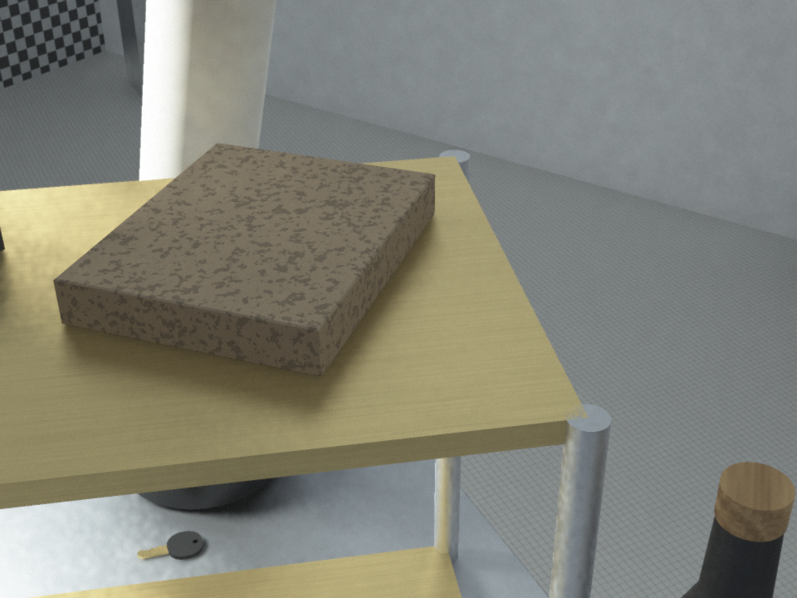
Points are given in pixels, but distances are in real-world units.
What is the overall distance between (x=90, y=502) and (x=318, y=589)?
8.63 inches

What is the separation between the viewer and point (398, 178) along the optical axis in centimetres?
58.5

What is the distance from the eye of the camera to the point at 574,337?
8.877 feet

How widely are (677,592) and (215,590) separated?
139.9 cm

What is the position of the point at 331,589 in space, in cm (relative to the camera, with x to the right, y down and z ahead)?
(-4.8, 20.8, 79.7)

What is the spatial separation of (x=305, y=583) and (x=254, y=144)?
31.5cm

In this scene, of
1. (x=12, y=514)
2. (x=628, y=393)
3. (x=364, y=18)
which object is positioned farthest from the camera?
(x=364, y=18)

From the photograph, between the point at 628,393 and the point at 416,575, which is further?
the point at 628,393

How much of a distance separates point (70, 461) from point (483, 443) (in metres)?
0.162

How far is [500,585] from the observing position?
0.816 metres

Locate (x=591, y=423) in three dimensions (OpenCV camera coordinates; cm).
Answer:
(7.8, 5.0, 44.7)

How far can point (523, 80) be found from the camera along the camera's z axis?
3.410m

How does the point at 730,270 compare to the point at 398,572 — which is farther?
the point at 730,270

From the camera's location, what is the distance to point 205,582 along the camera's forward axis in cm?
80.3

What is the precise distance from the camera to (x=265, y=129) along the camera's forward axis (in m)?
3.808

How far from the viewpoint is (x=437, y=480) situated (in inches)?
31.30

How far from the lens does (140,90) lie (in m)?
4.042
